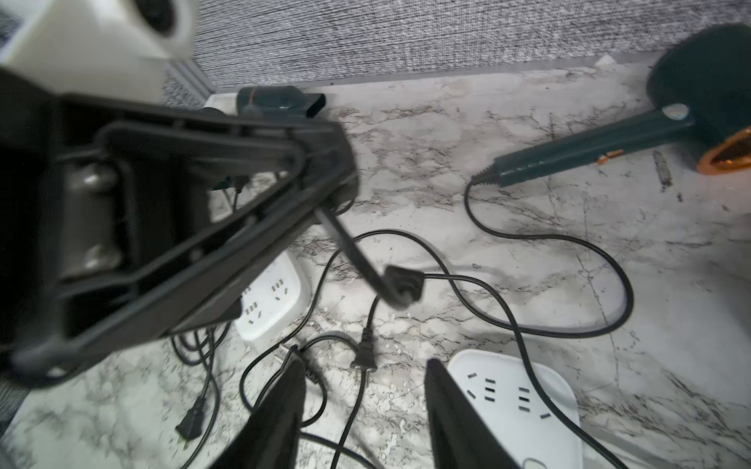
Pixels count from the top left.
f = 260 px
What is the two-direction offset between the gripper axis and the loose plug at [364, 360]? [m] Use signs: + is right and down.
[-0.003, 0.154]

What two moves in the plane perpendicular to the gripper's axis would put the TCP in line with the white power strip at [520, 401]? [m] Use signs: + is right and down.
[0.126, 0.127]

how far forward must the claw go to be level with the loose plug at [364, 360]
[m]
0.128

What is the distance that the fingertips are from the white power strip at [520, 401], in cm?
19.3

